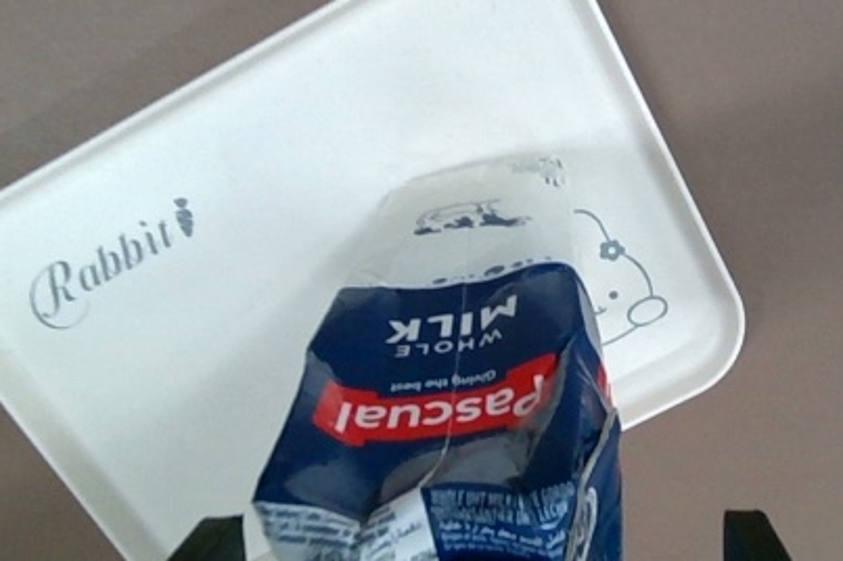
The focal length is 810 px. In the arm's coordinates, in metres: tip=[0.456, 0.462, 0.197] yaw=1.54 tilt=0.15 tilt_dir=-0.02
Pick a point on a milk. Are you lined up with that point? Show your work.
Milk: at (459, 457)
Where the gripper would land: (485, 526)
Gap right in the picture ≈ -0.004 m
Gap up in the picture ≈ 0.015 m
Picture right, in the arm's axes = (cos(yaw), sin(yaw)) = (cos(1.54), sin(1.54)) = (0.031, 1.000)
Picture up, in the arm's axes = (-sin(yaw), cos(yaw)) = (-1.000, 0.031)
Move = gap right × picture right + gap up × picture up = -0.004 × (0.031, 1.000) + 0.015 × (-1.000, 0.031) = (-0.015, -0.004) m
New position = tip + move = (0.456, 0.462) + (-0.015, -0.004) = (0.441, 0.458) m
Distance to move = √((-0.015)² + (-0.004)²) = 0.016 m
Lined up (within 0.02 m)? 0.016 < 0.02, so yes
